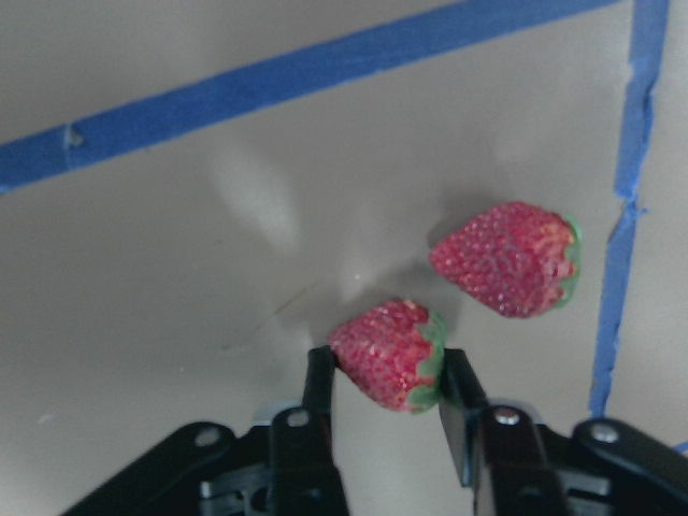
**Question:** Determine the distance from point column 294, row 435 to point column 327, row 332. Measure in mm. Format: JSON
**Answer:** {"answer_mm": 53}

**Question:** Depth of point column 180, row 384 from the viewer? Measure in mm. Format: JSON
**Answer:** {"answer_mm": 153}

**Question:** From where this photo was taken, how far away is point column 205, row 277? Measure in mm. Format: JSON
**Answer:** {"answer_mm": 134}

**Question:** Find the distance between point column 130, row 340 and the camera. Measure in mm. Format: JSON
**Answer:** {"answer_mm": 140}

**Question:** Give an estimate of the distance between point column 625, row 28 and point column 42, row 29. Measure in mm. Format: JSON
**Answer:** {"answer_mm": 129}

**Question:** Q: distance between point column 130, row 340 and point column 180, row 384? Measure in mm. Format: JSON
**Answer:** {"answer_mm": 23}

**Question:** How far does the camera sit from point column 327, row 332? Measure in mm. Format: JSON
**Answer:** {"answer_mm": 155}

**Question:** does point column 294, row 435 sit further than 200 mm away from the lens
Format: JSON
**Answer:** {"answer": false}

